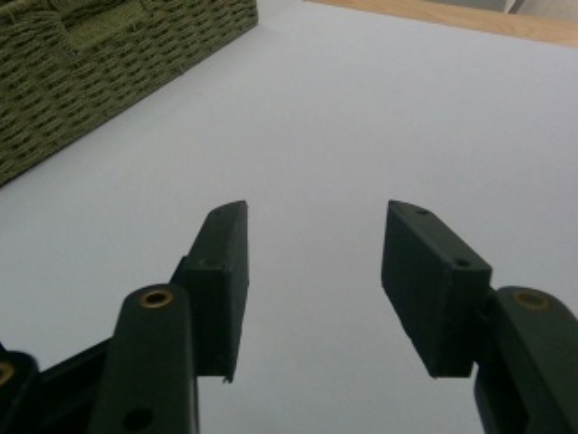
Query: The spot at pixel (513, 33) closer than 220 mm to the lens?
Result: no
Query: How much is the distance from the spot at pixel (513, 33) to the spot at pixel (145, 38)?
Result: 397 mm
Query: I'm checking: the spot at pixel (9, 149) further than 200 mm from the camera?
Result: yes
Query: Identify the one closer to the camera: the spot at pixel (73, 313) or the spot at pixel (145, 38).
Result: the spot at pixel (73, 313)
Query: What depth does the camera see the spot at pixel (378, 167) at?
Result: 307 mm
